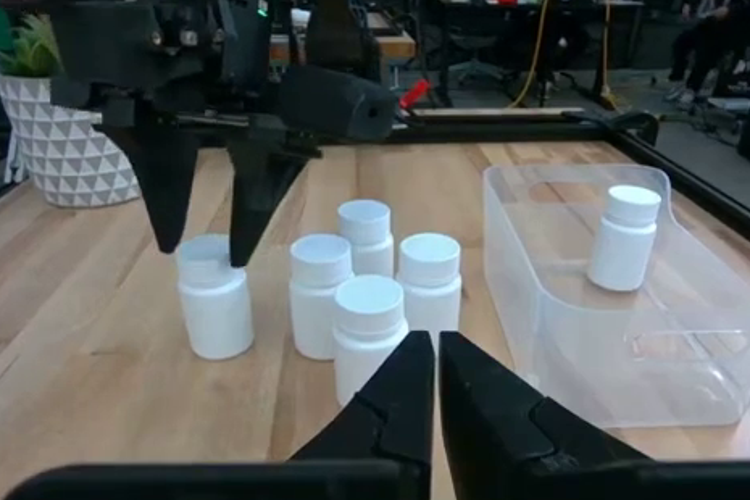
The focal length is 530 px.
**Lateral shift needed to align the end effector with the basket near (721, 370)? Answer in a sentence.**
The lateral shift required before the jaws line up with the basket near (721, 370) is 15.2 centimetres right.

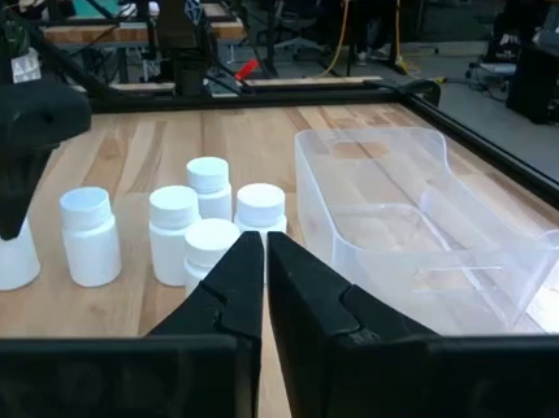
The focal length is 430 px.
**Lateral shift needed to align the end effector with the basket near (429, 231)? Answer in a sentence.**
The lateral shift required before the jaws line up with the basket near (429, 231) is 17.3 centimetres right.

